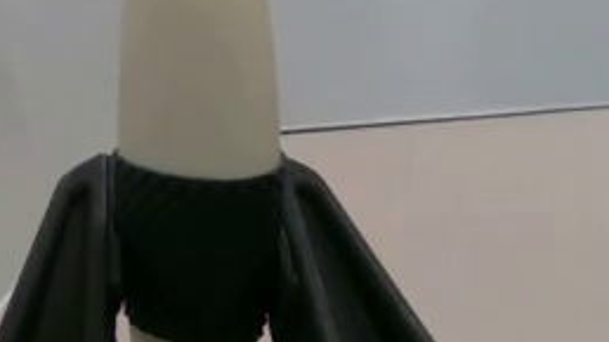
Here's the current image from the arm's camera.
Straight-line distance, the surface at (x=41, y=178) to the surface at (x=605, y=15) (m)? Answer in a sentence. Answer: The surface at (x=41, y=178) and the surface at (x=605, y=15) sit about 1.56 metres from each other.
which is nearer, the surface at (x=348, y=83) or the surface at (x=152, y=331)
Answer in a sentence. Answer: Out of the surface at (x=348, y=83) and the surface at (x=152, y=331), closest to the camera is the surface at (x=152, y=331).
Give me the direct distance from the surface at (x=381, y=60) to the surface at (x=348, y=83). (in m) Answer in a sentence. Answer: From the surface at (x=381, y=60) to the surface at (x=348, y=83) it is 0.09 metres.
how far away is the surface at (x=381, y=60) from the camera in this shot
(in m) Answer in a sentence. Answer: The depth of the surface at (x=381, y=60) is 1.94 metres.
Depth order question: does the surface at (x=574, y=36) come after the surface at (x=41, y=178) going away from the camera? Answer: yes
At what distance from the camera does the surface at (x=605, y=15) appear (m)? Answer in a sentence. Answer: The distance from the camera to the surface at (x=605, y=15) is 1.96 metres.
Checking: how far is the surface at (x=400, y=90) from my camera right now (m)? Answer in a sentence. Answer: The depth of the surface at (x=400, y=90) is 1.98 metres.
